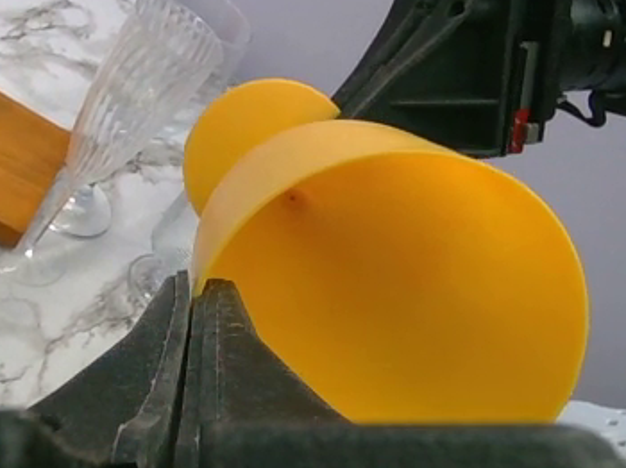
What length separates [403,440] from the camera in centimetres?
3.4

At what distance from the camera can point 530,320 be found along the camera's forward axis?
0.181m

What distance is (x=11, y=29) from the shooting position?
600 millimetres

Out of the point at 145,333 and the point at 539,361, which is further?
the point at 539,361

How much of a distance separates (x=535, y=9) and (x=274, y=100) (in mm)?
118

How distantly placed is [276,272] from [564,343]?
0.241 feet

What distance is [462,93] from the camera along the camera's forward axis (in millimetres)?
307

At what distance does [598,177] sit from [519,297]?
57.0 centimetres

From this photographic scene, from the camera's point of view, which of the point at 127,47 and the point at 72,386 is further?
the point at 127,47

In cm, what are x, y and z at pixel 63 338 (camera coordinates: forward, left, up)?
(44.6, 16.4, -6.9)

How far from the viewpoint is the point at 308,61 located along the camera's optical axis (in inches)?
31.67

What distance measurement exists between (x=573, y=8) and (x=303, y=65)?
20.53 inches

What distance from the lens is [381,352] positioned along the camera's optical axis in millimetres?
193

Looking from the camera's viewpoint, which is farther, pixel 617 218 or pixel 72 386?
pixel 617 218

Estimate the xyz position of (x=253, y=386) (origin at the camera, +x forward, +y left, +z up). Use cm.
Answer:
(8.8, 0.8, -1.9)

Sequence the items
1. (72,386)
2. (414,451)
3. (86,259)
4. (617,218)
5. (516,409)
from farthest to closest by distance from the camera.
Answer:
1. (617,218)
2. (86,259)
3. (516,409)
4. (72,386)
5. (414,451)

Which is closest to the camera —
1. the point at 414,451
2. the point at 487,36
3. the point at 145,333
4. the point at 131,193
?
the point at 414,451

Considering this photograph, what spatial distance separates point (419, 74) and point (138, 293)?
0.299m

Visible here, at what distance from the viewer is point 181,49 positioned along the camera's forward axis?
1.246ft

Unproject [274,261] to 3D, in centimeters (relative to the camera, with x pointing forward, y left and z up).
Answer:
(19.4, 1.1, -0.8)

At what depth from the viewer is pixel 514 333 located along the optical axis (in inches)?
7.21

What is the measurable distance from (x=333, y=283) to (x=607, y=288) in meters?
0.603

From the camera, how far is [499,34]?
0.982ft
